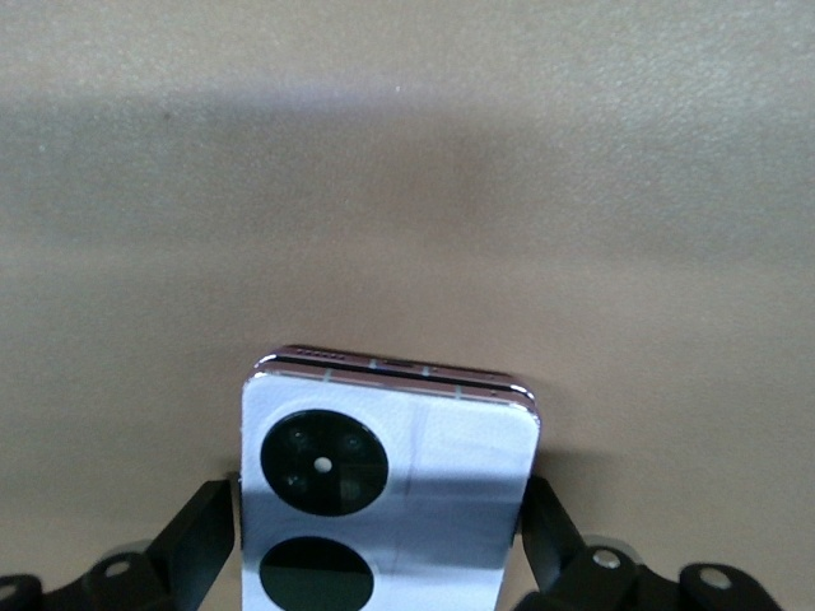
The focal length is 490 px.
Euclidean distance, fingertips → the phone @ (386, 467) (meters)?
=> 0.041 m.
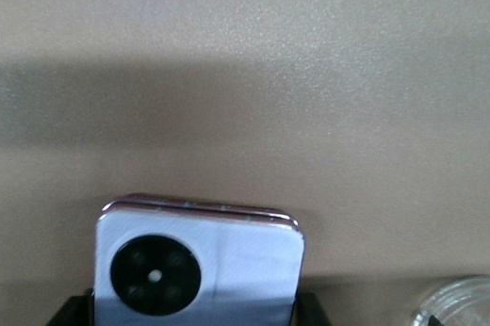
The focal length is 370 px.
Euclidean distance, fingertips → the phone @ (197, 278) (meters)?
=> 0.037 m.
